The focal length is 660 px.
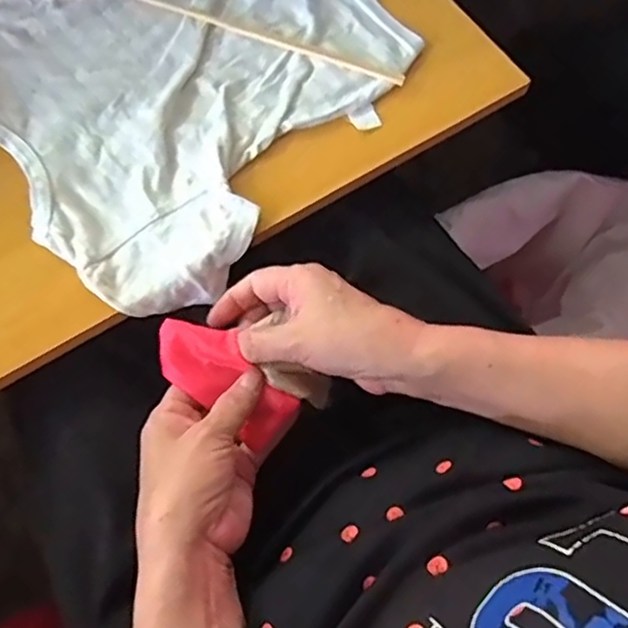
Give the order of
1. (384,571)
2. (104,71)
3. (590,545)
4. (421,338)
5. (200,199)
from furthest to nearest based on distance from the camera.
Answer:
(104,71), (200,199), (421,338), (384,571), (590,545)

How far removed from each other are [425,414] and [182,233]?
0.201 metres

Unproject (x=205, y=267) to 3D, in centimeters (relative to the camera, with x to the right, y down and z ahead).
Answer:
(-7.2, -3.1, 44.0)

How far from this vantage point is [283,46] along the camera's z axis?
1.662ft

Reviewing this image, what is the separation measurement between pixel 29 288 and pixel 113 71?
17.9 cm

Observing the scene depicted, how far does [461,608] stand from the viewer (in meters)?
0.264

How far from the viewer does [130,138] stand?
470 millimetres

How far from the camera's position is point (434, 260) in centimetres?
48.5

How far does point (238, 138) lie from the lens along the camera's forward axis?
47.5 cm

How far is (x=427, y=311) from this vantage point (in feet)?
1.576

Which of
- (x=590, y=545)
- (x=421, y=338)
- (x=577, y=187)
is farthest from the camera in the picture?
(x=577, y=187)

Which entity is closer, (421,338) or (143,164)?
(421,338)

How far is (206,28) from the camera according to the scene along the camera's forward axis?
513 mm

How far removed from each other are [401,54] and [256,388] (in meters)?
0.287

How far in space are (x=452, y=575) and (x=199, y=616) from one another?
13.1cm

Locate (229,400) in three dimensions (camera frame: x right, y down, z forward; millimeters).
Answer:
(-50, 51, 390)

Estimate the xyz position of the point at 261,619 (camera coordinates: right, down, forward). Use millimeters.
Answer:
(-28, 161, 344)

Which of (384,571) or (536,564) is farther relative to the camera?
(384,571)

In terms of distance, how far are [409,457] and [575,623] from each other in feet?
0.538

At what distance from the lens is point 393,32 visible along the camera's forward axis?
0.521 m

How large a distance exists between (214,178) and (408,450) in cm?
22.4

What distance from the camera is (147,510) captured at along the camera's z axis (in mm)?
347

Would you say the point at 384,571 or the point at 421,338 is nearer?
the point at 384,571
